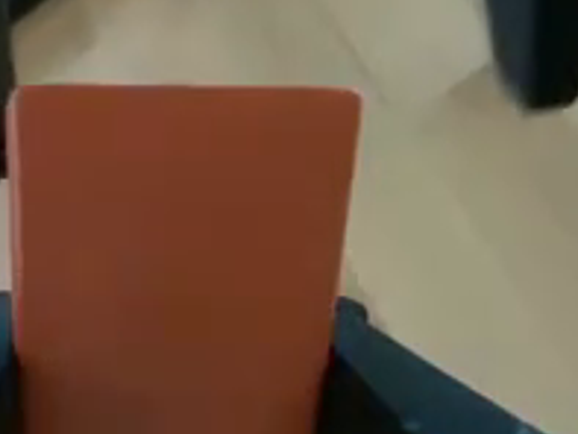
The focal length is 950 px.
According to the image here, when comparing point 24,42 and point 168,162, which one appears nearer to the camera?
point 168,162

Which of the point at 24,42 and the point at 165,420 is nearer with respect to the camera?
the point at 165,420

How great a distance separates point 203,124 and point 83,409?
34 millimetres

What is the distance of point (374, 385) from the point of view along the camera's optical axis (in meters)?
0.09

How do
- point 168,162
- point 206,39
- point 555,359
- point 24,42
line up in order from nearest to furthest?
1. point 168,162
2. point 555,359
3. point 206,39
4. point 24,42

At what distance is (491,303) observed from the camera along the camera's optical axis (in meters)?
0.35

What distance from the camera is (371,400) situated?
3.31 inches

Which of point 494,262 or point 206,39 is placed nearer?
point 494,262

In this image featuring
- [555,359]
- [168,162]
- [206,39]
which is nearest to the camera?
[168,162]

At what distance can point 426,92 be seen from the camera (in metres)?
0.39

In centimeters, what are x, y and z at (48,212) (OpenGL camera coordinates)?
(-2.4, 0.0, -9.4)

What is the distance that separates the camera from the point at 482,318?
354 mm

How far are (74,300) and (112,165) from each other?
15mm

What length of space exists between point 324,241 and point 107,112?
25 millimetres

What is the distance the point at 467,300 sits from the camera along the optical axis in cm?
35.7

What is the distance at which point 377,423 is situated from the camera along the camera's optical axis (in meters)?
0.08

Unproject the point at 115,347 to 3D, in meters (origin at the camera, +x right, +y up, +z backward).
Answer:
(-0.018, -0.014, -0.100)

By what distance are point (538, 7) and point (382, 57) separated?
0.32 metres

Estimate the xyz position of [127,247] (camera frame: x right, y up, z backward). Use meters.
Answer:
(-0.017, -0.003, -0.096)

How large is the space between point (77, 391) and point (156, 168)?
0.086 feet

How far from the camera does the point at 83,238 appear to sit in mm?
95

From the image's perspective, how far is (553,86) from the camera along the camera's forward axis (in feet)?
0.32
